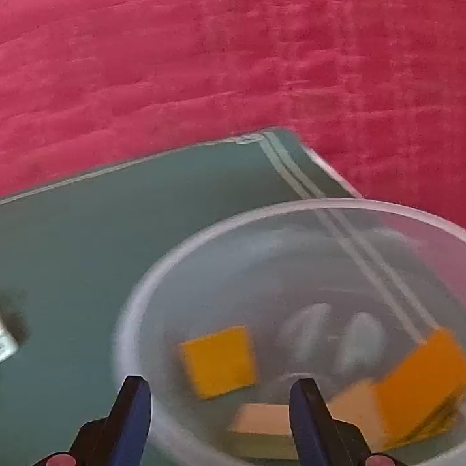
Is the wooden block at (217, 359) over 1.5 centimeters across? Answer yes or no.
yes
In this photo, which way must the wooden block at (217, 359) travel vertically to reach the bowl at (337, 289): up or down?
up
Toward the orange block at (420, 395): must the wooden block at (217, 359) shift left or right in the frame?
right
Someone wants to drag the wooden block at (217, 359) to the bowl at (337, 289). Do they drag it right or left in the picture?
right
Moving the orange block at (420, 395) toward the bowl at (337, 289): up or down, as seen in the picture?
up
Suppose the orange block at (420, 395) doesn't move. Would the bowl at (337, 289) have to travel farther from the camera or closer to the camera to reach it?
closer
